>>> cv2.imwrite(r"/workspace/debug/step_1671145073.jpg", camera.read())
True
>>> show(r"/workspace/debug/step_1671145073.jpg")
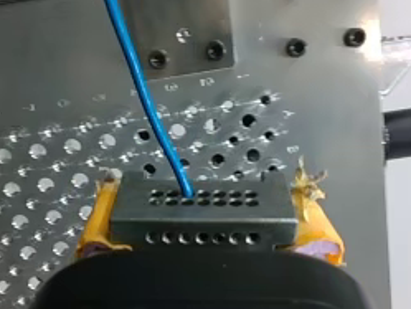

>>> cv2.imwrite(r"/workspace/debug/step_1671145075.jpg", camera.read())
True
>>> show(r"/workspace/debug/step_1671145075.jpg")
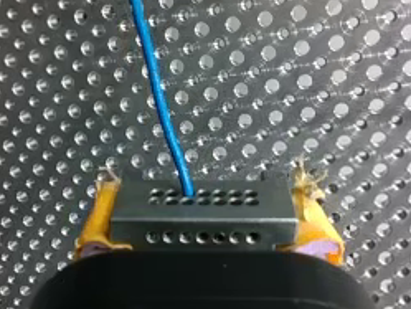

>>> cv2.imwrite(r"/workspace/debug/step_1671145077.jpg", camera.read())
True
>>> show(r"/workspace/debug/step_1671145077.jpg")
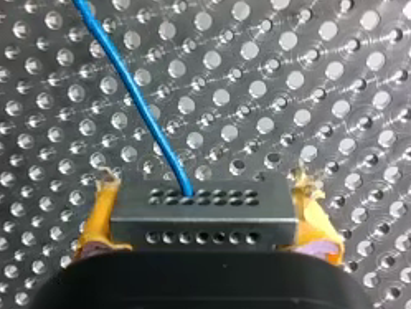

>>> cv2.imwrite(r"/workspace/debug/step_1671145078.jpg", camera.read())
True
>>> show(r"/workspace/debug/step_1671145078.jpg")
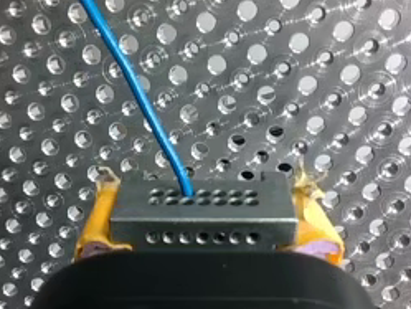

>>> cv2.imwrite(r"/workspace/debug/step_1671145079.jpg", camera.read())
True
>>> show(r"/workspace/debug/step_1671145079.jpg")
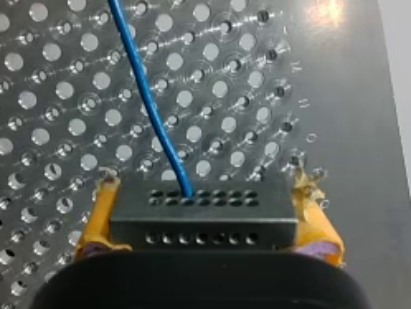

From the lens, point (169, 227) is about 11.8 cm away.
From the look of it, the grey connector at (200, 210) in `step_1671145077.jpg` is 11.4 cm from the camera.
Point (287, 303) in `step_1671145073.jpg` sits 7.6 cm from the camera.
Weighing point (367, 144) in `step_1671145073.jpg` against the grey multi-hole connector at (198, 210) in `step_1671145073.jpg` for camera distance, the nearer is the grey multi-hole connector at (198, 210) in `step_1671145073.jpg`.
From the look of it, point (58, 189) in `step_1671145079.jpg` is 26.9 cm from the camera.
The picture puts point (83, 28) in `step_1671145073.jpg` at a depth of 26.9 cm.
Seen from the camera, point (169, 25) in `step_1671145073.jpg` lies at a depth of 26.5 cm.
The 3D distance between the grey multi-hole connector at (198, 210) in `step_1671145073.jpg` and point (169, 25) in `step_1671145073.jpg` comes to 17.3 cm.
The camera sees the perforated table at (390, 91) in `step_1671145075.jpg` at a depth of 29.4 cm.
